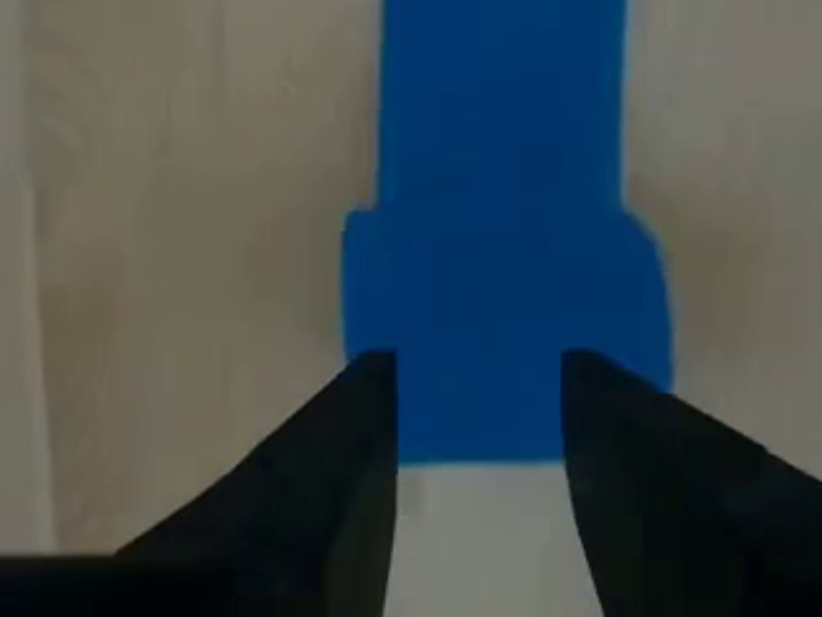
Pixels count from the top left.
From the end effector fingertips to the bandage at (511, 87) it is 87 millimetres.
